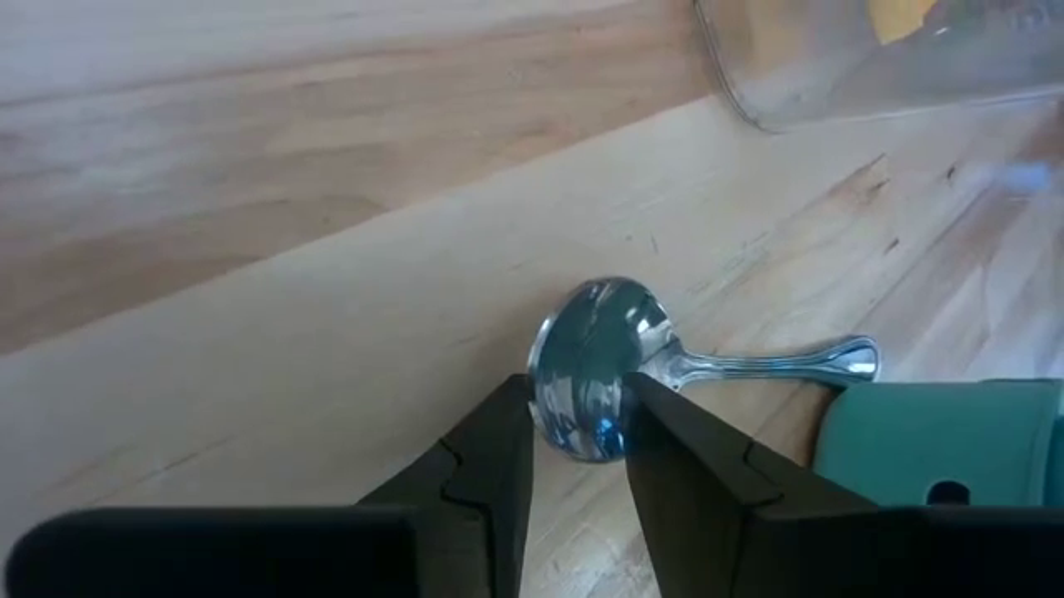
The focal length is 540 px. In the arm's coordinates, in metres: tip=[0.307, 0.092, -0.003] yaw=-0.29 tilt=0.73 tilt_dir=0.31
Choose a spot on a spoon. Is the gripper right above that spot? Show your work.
Spoon: at (602, 374)
Going straight down, the gripper lands at: (572, 396)
Gap right in the picture ≈ 0.007 m
Gap up in the picture ≈ 0.003 m
Picture right, in the arm's axes = (cos(yaw), sin(yaw)) = (cos(-0.29), sin(-0.29)) = (0.958, -0.286)
Picture up, in the arm's axes = (-sin(yaw), cos(yaw)) = (0.286, 0.958)
Move = gap right × picture right + gap up × picture up = 0.007 × (0.958, -0.286) + 0.003 × (0.286, 0.958) = (0.008, 0.001) m
Target = tip + move = (0.307, 0.092) + (0.008, 0.001) = (0.315, 0.093) m
Distance to move = √(0.008² + 0.001²) = 0.008 m
Lined up (within 0.02 m)? 0.008 < 0.02, so yes
